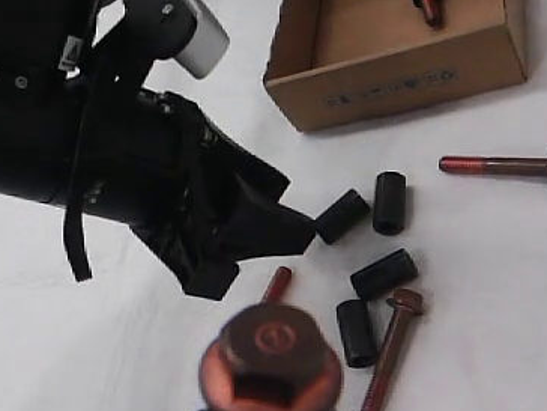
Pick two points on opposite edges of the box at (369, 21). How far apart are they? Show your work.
Physical span ≈ 16.3 cm
Endpoints: (279, 23), (523, 18)
Span in the image = √((523 − 279)² + (23 − 18)²) = 244 px
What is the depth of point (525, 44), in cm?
45.1
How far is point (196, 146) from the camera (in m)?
0.37
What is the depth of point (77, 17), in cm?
32.5
